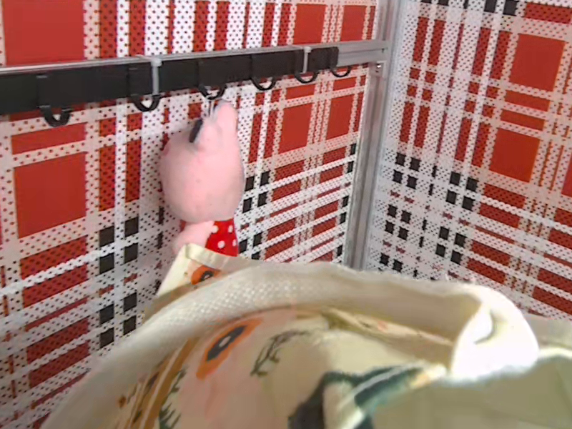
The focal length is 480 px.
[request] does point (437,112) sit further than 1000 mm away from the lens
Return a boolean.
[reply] False
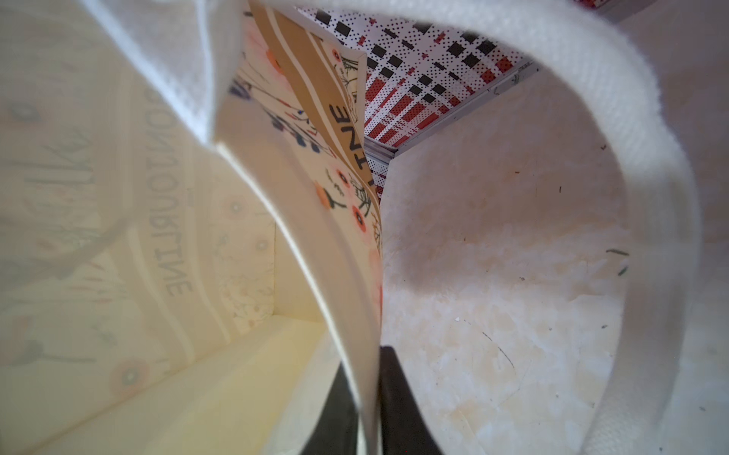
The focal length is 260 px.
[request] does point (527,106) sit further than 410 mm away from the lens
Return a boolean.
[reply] False
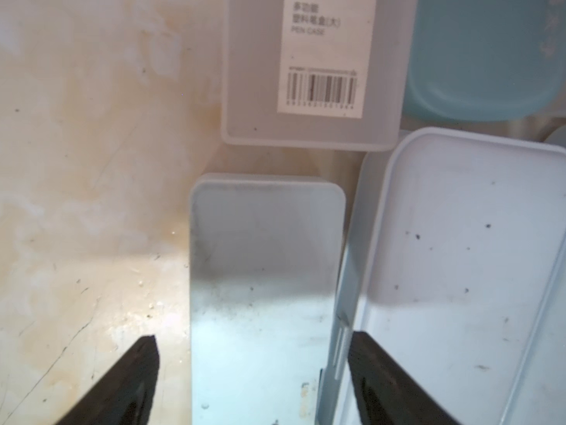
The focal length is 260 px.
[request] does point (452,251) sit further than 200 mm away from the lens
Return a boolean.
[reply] False
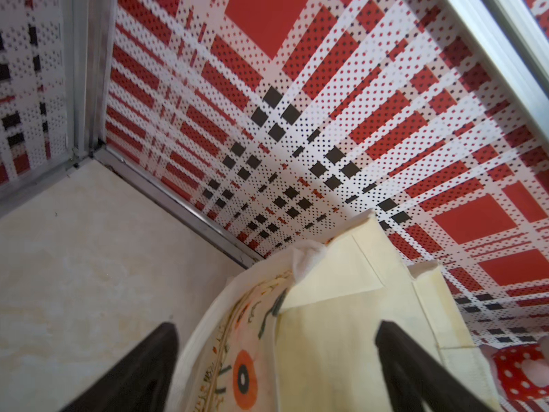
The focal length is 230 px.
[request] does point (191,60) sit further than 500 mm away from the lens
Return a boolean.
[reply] False
